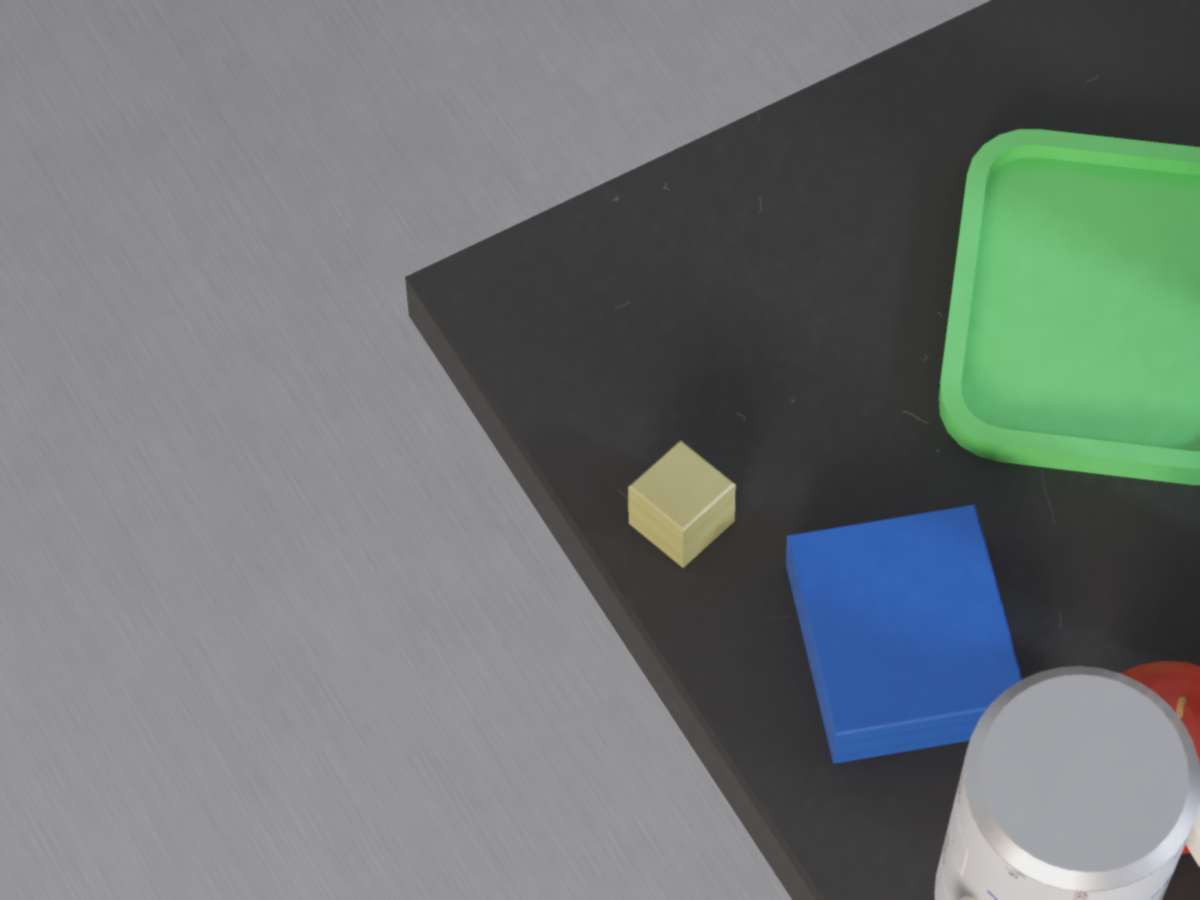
Which is closer: the spot at column 931, row 407, the can near column 1071, row 793? The can near column 1071, row 793
Which is closer: the spot at column 373, row 442, the box near column 901, row 630? The box near column 901, row 630
Which is closer: the spot at column 390, row 214, the spot at column 1167, row 317? The spot at column 1167, row 317
Which is closer: the block near column 681, row 503, the spot at column 427, row 152? The block near column 681, row 503
